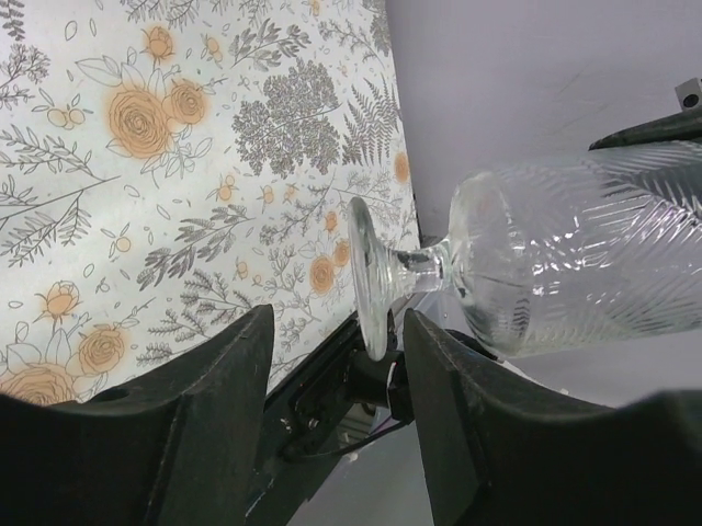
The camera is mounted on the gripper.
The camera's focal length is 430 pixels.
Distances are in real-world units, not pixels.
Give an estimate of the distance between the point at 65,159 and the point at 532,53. Around 497 mm.
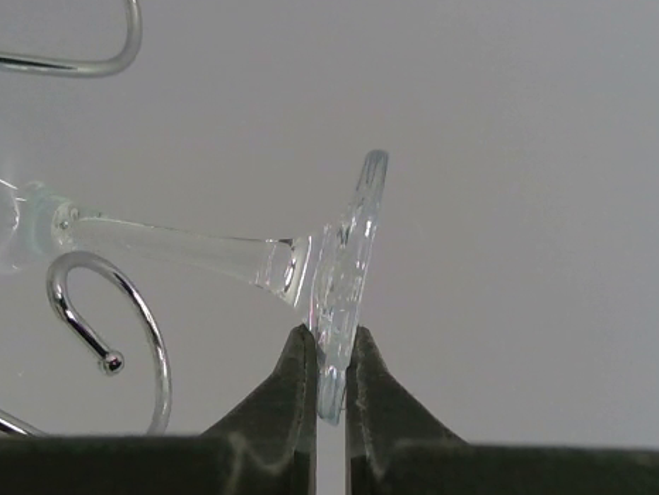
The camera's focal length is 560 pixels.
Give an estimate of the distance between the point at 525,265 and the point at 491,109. Around 88 mm.
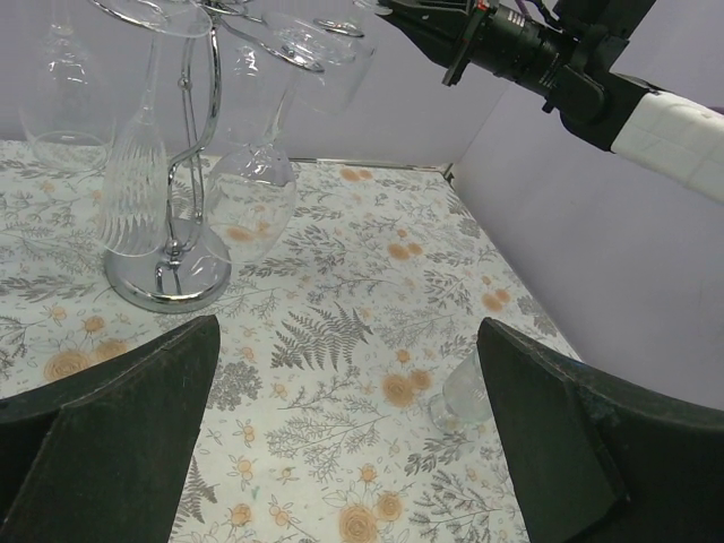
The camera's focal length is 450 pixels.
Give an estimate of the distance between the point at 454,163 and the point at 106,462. Around 1056 mm.
